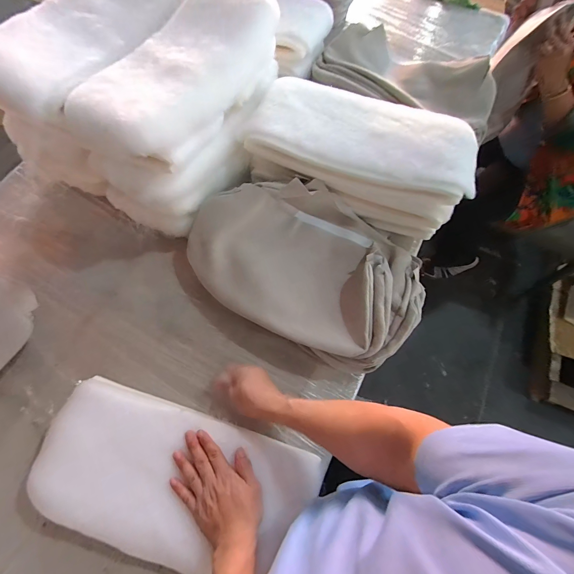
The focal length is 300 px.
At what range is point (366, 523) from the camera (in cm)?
31.5

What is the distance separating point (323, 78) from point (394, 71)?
0.284 m

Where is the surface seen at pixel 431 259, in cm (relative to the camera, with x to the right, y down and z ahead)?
(74.2, -14.4, 154.7)

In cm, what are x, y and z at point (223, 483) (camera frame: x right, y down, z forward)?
(-10.2, 31.7, 48.4)

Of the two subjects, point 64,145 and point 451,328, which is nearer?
point 64,145

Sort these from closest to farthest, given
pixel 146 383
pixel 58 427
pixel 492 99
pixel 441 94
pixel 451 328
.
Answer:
pixel 58 427 → pixel 146 383 → pixel 492 99 → pixel 441 94 → pixel 451 328

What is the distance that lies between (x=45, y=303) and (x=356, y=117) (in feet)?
2.519

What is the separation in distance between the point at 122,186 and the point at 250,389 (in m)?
0.478

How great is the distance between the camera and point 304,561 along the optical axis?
1.026 ft

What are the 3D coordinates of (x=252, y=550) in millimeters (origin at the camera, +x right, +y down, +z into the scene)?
(-50, 375, 428)

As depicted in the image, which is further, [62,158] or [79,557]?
[62,158]

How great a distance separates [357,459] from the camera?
1.352 ft

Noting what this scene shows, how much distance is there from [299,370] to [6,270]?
685 mm

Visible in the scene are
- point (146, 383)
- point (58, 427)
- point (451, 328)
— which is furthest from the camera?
point (451, 328)

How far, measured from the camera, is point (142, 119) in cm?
48.2

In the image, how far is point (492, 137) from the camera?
3.168 ft

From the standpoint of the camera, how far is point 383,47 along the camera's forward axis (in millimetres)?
826

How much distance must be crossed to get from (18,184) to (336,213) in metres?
0.793

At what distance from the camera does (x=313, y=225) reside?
2.192 feet

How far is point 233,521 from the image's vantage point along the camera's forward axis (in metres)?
0.451

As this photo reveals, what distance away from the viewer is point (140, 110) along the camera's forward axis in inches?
19.10

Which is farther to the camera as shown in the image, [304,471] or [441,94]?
[441,94]

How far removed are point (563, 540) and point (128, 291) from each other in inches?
28.42
